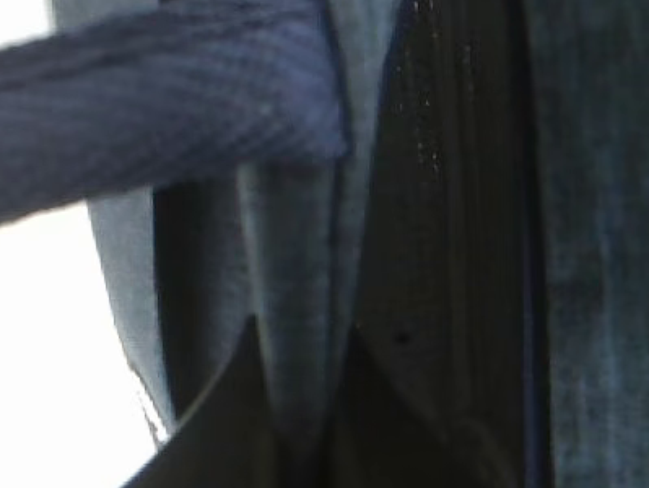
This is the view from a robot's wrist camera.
The image puts the spot at (87, 288) at a depth of 23 centimeters.
The image puts the spot at (321, 410) at a depth of 9 centimeters.
The image puts the spot at (381, 441) at a depth of 9 centimeters.
The image puts the spot at (433, 483) at a depth of 8 centimeters.
The image puts the spot at (285, 329) at a depth of 9 centimeters.
